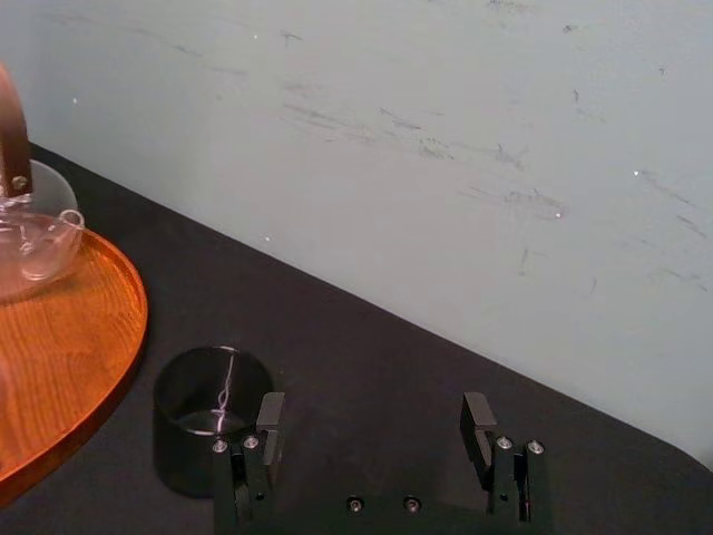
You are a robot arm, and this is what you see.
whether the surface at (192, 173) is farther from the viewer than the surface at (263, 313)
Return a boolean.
true
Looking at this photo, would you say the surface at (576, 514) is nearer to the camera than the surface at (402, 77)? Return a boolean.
true
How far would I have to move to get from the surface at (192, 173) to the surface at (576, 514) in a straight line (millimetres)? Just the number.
481
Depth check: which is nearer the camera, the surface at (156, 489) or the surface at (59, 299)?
surface at (156, 489)
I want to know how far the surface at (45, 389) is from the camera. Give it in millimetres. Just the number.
272
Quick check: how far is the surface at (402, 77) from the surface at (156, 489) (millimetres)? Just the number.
349
